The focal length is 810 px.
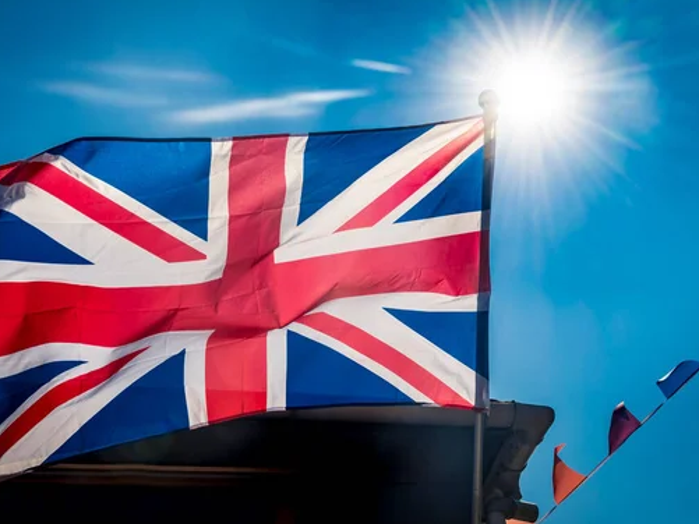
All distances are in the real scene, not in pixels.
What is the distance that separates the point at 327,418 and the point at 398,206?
1610mm

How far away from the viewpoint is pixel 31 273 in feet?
16.2

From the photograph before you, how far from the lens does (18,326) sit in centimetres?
478

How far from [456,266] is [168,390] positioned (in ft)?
5.72

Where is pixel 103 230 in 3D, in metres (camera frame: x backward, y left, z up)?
(-5.03, 1.54, 0.20)

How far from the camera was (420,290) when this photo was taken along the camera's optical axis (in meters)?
4.55

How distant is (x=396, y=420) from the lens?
549 cm

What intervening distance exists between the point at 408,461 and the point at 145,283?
2.32 meters

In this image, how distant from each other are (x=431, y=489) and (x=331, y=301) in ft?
6.40

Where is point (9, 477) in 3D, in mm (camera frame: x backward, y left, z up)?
(-4309, 1831, -1159)

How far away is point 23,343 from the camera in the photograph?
4.74 meters

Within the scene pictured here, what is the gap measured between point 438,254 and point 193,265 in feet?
4.87

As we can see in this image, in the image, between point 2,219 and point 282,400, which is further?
point 2,219

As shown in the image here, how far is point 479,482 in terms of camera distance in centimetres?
377

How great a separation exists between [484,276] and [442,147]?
36.4 inches

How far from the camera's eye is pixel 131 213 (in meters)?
5.05

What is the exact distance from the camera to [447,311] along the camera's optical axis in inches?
175

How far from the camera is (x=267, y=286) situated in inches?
186

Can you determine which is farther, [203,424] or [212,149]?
[212,149]

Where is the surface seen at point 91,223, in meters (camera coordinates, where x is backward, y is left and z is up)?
(-5.04, 1.62, 0.24)

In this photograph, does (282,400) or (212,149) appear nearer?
(282,400)
